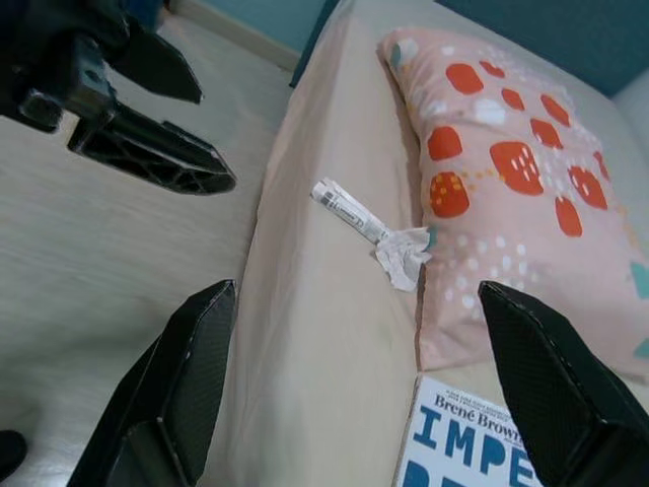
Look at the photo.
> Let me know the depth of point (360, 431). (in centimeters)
43.4 cm
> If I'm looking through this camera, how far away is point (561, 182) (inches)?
22.8 in
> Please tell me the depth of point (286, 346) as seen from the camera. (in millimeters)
454 mm
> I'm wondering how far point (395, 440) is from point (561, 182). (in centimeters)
40.9 cm
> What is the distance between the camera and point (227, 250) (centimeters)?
98.3 cm
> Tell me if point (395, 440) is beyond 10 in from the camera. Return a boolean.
true
